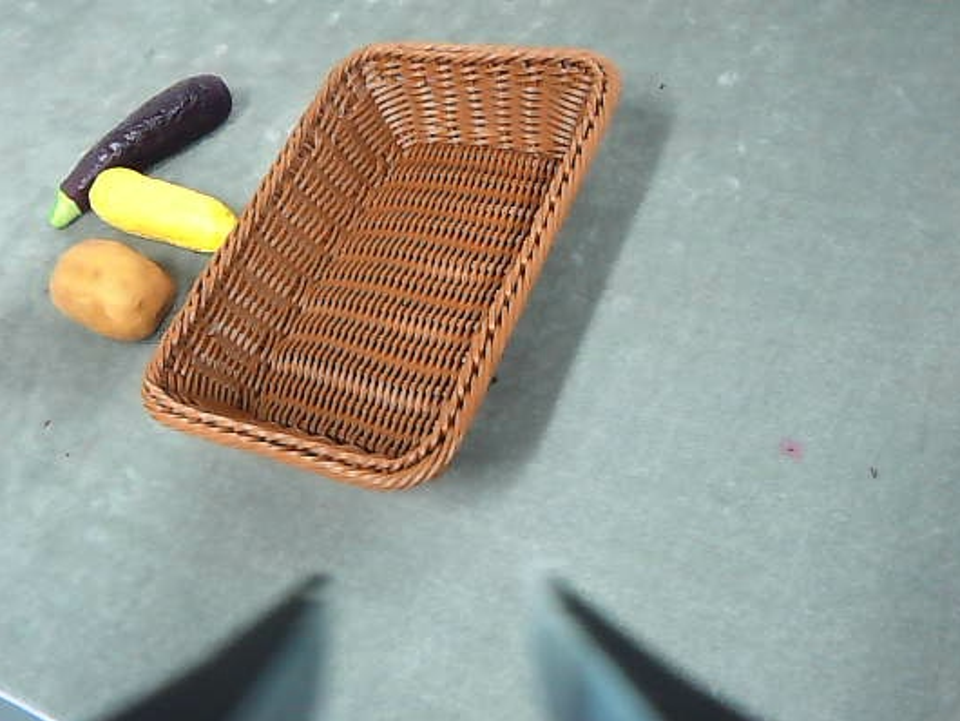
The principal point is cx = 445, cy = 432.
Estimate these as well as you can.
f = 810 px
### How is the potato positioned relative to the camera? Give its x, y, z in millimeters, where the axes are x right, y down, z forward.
(-207, -89, 509)

